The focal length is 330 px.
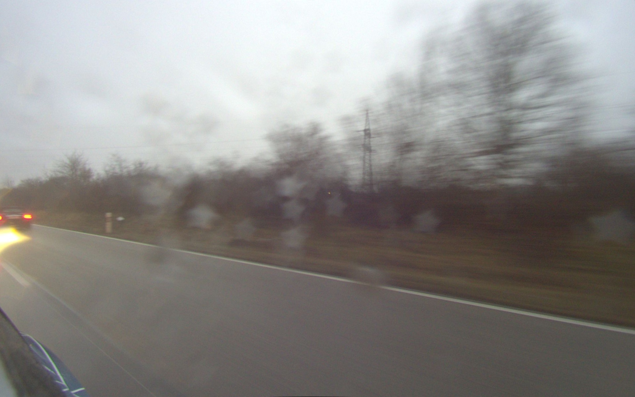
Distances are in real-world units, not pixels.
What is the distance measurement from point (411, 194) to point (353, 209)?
101 inches

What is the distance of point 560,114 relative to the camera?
31.2 ft

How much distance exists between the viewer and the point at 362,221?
11.0m

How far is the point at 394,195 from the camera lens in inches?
438

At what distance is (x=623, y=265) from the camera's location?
6.22 m

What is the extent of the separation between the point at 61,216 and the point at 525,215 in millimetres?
43027

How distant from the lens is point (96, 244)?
1271 cm

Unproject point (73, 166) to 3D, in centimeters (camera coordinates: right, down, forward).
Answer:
(-2704, -335, 3728)

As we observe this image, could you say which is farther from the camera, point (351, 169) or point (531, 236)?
point (351, 169)

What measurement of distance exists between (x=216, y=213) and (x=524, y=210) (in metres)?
13.7

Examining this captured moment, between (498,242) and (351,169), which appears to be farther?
(351,169)

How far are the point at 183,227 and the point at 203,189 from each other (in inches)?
107

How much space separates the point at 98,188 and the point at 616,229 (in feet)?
110

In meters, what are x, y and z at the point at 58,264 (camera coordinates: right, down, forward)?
(-6.52, 1.68, 8.45)

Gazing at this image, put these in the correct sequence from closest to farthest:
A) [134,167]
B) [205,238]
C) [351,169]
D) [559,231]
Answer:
1. [559,231]
2. [351,169]
3. [205,238]
4. [134,167]

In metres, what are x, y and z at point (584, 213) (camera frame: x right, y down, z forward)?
(6.25, 0.36, 7.57)

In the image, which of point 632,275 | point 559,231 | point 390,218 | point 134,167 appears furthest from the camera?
point 134,167

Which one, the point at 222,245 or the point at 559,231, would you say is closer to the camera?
the point at 559,231

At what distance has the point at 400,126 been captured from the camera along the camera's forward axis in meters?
11.0

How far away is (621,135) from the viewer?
830 cm

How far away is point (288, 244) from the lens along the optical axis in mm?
11376

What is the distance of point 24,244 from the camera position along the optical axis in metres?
13.2

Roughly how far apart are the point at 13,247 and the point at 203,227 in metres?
6.98
